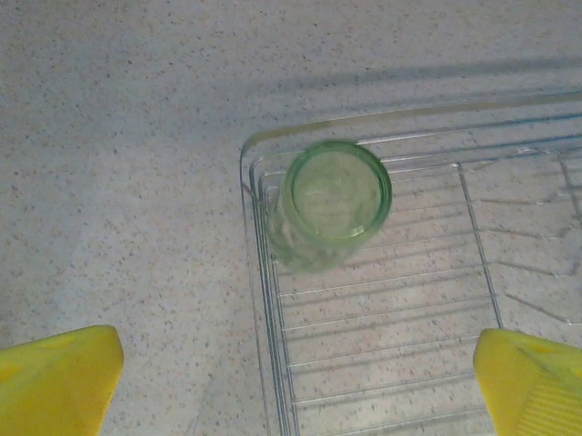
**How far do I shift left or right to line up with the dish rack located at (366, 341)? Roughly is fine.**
7 centimetres to the right.

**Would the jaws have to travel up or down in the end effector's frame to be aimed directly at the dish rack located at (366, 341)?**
Down.

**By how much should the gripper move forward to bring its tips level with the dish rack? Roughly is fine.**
Approx. 18 centimetres.

